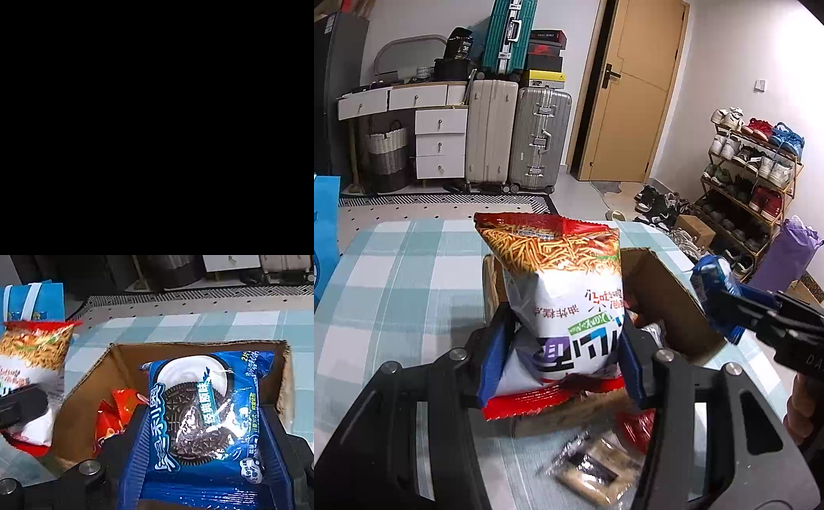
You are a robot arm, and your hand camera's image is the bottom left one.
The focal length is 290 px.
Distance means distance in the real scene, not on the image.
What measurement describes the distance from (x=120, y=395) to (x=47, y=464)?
0.400 ft

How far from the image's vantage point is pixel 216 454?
0.344ft

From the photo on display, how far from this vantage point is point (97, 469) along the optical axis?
0.08 meters

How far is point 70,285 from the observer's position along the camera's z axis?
252.7cm

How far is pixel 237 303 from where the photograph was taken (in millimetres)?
1648

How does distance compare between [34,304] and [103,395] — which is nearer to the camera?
[103,395]

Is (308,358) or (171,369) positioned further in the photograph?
(308,358)

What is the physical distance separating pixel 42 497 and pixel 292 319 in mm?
480

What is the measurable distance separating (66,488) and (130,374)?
28.8cm

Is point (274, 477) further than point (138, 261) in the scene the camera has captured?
No

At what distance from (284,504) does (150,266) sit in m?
2.20

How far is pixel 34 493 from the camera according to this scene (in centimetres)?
8.0

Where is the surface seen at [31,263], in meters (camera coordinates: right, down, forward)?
(-1.336, -1.150, 2.613)

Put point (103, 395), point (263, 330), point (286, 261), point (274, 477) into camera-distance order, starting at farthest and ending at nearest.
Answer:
point (286, 261), point (263, 330), point (103, 395), point (274, 477)

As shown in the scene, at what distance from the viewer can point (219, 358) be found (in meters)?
0.12

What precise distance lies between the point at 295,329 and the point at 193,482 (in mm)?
401

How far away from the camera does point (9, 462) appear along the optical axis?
0.41 meters

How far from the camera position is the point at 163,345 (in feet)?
1.02

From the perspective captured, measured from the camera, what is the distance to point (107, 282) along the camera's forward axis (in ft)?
7.39

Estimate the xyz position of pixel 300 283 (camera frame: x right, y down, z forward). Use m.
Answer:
(0.894, -0.617, 1.593)

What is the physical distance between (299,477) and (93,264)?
2.40 metres

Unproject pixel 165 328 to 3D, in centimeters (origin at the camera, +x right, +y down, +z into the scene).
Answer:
(1.7, -10.7, 56.9)

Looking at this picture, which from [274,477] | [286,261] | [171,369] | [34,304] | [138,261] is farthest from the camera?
[138,261]
